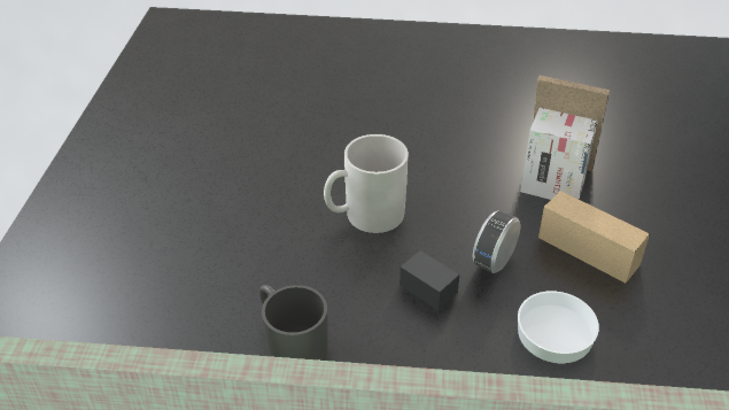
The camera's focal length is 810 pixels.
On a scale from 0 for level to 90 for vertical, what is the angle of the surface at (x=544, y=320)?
0°

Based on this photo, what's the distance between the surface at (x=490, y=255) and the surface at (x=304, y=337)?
287 mm

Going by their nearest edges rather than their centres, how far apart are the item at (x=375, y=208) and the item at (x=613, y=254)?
204 mm

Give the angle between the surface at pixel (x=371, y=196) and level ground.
89°

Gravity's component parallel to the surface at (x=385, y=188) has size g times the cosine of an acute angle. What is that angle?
0°

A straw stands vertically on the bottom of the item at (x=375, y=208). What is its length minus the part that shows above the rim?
115 mm

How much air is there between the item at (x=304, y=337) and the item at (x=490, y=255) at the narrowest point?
229 mm

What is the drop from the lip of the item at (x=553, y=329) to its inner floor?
22 mm

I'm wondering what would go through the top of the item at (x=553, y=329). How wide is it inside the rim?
100 mm

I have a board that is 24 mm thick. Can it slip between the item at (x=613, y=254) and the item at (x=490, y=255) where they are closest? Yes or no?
yes

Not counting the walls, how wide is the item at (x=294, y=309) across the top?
73 mm

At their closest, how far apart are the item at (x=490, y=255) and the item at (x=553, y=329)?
63 mm

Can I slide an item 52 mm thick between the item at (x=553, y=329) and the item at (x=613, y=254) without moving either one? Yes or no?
yes

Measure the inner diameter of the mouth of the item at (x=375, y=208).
85 mm

